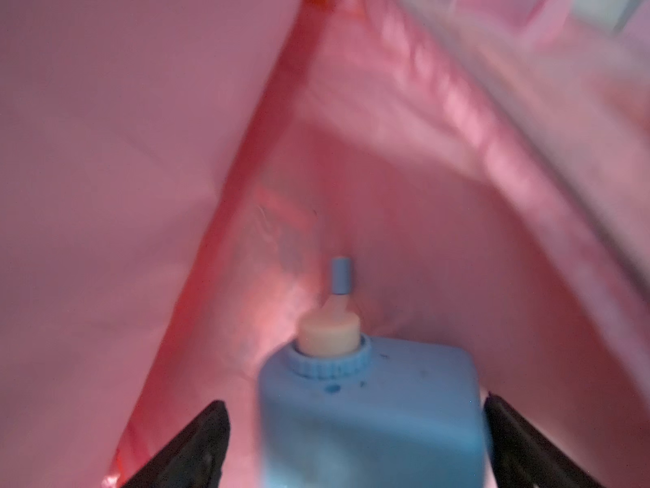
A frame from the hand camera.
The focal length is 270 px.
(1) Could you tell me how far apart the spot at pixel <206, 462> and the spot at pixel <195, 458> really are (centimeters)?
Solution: 0.9 centimeters
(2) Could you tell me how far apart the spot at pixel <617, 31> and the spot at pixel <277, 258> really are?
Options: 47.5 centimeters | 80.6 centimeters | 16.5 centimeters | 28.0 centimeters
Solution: 16.5 centimeters
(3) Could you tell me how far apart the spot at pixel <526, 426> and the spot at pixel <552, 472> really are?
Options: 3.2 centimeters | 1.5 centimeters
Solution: 1.5 centimeters
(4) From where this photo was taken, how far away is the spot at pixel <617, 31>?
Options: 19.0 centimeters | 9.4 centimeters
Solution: 9.4 centimeters
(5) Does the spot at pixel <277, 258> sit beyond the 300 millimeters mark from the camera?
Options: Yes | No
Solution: No
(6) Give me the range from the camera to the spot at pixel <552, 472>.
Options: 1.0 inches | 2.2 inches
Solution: 2.2 inches
